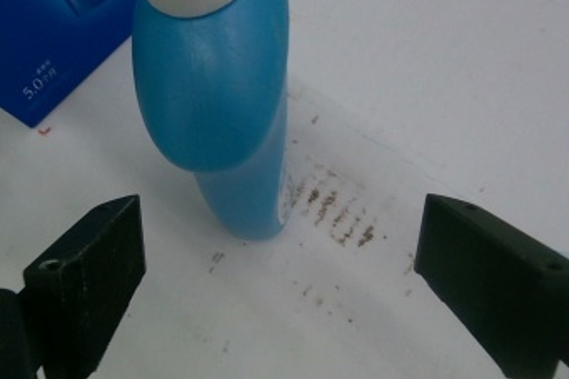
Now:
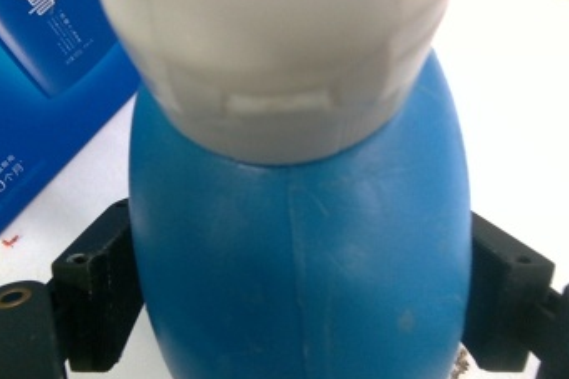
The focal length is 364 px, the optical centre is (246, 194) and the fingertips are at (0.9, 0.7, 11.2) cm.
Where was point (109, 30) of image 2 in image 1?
out of view
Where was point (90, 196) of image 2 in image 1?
[107, 100]
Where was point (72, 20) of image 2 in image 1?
out of view
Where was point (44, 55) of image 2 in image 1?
out of view
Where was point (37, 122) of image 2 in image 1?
[68, 35]
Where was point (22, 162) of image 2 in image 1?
[56, 67]
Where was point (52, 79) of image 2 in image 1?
[81, 0]
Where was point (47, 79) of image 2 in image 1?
[77, 0]
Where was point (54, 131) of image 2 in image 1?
[81, 44]
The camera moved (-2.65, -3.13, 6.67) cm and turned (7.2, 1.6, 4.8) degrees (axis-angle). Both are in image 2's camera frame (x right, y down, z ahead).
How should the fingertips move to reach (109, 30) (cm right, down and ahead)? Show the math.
Match in image 1: out of view, so can't triangulate
Depth by eye ≈ 22.6 cm
Right of the camera ≈ -8.6 cm
Down from the camera ≈ -10.3 cm
Offset = (right, down, depth) − fingertips = (-8.6, -10.3, 22.6) − (0.9, 0.7, 11.2) = (-9.5, -11.0, 11.4) cm
Would closing now pinch that exact spot? no
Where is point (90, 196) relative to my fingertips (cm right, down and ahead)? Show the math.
Match in image 1: (107, 100)
Lens distortion: small
Without the rotation = (107, 100) rotated by (-7.2, -1.6, -4.8) degrees = (93, 159)
Disparity in y = 159 − 196 = -37 px
Pixels from centre = 159 − 194 = -35 px
Depth = (focal length × move down − pixels from centre × move ahead) / disparity = (364 × (-3.13) − (-35) × 6.67) / (-37) = (-1139.32 − (-233.45)) / (-37) = -905.87 / (-37) = 24.5 cm
Right of the camera = (x − centre x) × depth / focal length = (90 − 246) × 24.5 / 364 = -10.5 cm
Down from the camera = (y − centre y) × depth / focal length = (196 − 194) × 24.5 / 364 = 0.1 cm
Offset = (right, down, depth) − fingertips = (-10.5, 0.1, 24.5) − (0.9, 0.7, 11.2) = (-11.4, -0.6, 13.3) cm
Would closing now pinch that exact spot? no
